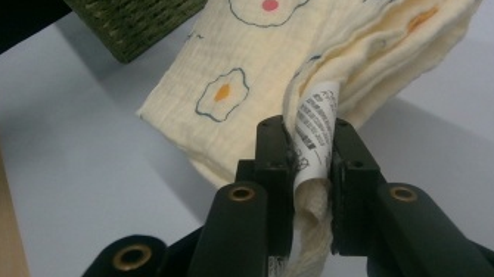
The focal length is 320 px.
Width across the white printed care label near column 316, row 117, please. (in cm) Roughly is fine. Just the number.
1
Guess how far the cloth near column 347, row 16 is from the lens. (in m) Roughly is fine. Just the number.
0.12
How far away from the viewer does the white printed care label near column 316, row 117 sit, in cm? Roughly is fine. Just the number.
9
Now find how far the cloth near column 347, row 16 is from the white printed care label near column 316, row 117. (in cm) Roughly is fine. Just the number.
5
